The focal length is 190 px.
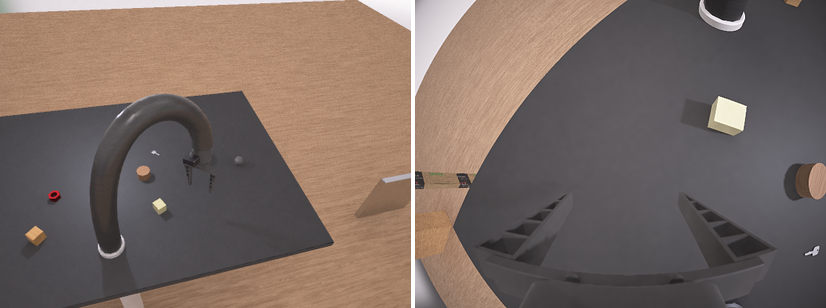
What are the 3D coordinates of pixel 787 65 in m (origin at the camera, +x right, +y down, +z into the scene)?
(0.308, -0.164, 0.219)

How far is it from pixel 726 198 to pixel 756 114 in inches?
5.38

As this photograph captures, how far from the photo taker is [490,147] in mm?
1348

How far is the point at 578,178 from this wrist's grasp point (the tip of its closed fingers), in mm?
149

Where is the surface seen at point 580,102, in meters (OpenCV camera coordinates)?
(-0.065, -0.083, 0.290)

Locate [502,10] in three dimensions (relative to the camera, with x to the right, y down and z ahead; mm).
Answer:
(-1558, -1897, 1614)

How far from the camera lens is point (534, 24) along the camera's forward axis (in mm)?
1405

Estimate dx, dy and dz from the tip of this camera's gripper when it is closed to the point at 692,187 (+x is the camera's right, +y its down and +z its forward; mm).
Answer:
(96, 10, 98)

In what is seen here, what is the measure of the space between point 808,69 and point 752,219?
0.314 meters

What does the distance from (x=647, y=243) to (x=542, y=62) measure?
60.07 inches

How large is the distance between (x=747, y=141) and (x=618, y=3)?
5.343 feet

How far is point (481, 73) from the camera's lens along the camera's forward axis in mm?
1503

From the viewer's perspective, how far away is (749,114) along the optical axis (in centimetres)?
23.3

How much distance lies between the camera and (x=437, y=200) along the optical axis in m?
1.546

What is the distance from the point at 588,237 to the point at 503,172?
8.03 inches

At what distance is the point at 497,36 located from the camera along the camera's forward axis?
1530mm

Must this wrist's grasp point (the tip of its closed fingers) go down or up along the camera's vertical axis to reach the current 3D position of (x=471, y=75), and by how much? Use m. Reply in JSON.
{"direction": "up", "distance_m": 0.934}

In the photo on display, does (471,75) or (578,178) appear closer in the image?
(578,178)

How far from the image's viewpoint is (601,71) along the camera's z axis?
0.944 ft

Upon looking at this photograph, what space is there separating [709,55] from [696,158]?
170 millimetres

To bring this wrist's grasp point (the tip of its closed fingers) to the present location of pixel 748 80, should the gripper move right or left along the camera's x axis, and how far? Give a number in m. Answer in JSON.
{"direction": "right", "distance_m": 0.202}

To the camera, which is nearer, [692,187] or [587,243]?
[692,187]

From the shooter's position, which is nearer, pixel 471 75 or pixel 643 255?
pixel 643 255

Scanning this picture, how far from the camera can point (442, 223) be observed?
132.3 centimetres

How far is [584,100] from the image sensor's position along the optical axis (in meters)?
0.288
